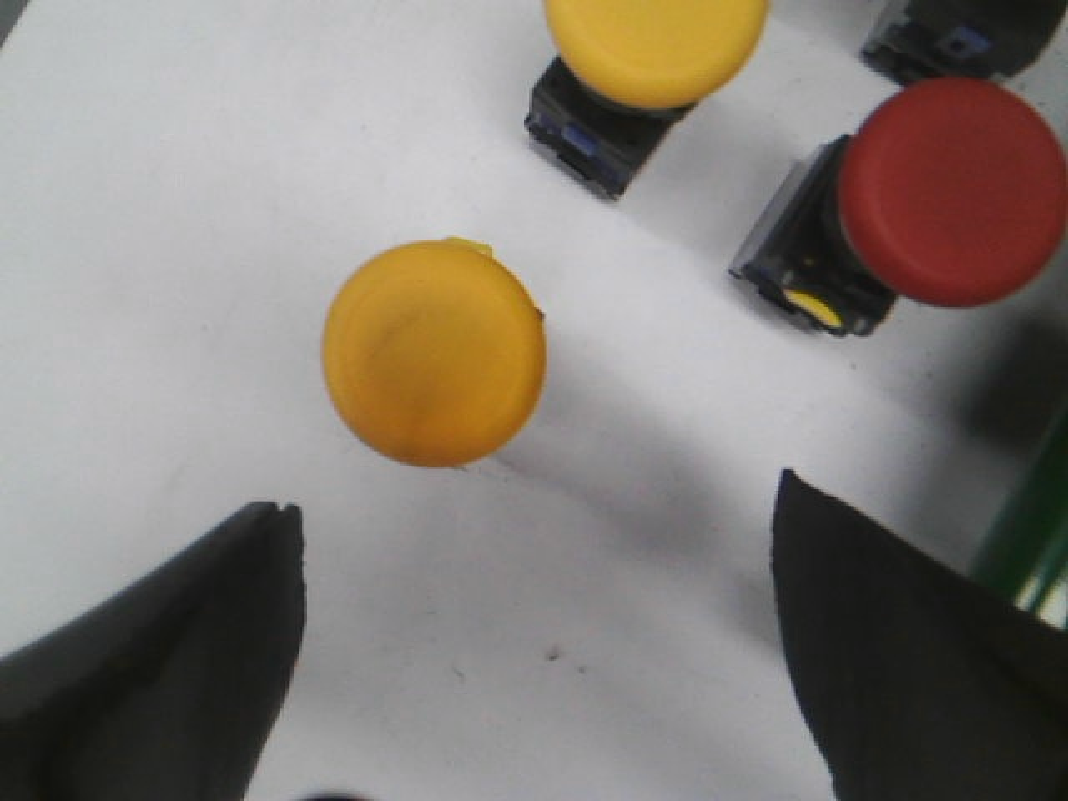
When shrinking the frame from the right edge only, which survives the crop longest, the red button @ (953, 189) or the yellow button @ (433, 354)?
the yellow button
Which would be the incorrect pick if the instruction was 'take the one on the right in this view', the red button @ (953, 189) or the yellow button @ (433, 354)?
the yellow button
